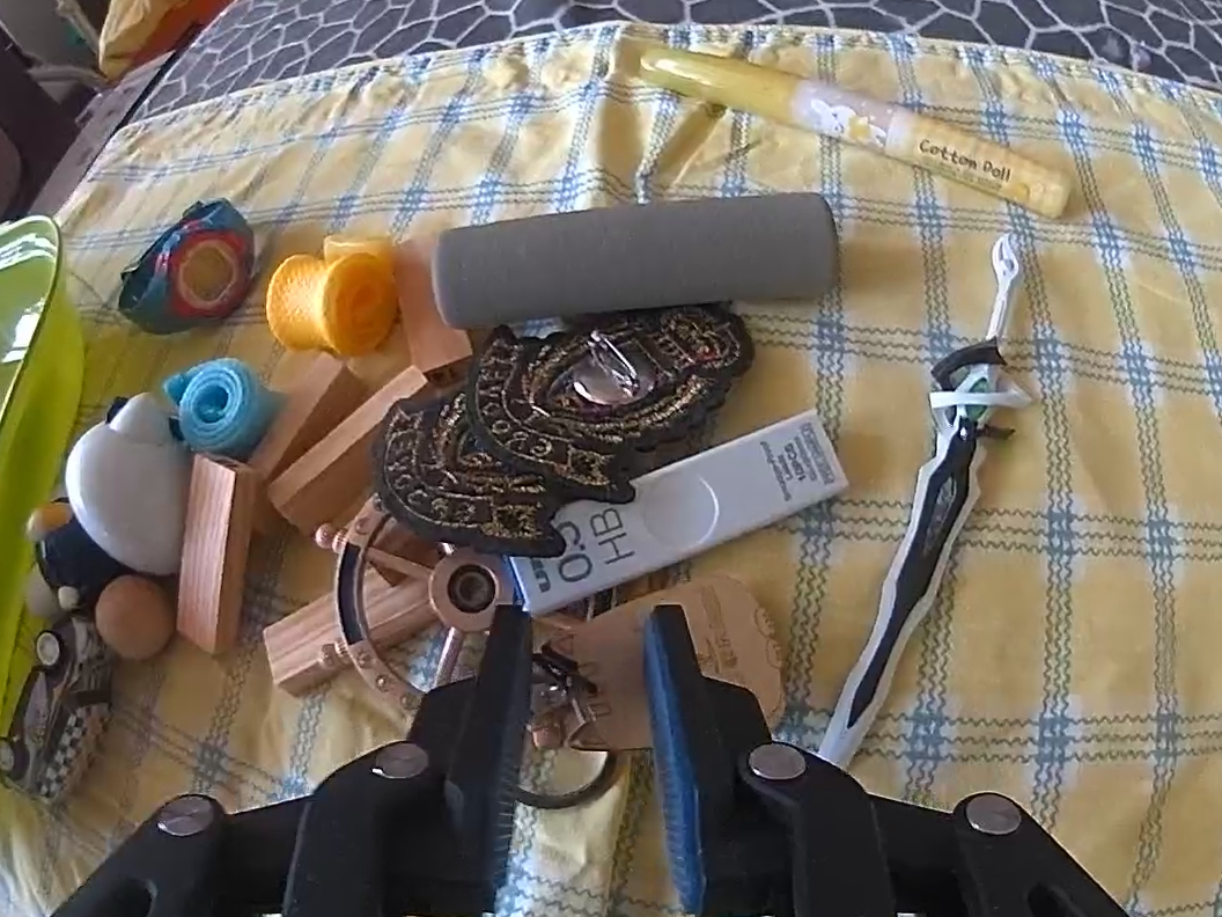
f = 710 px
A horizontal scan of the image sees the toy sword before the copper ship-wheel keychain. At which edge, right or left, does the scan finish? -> left
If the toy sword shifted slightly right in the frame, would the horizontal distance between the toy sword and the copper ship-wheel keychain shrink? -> no
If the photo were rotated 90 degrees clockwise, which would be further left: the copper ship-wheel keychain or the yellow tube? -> the copper ship-wheel keychain
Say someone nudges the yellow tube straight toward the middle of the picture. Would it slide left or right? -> left
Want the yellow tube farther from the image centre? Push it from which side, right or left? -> left
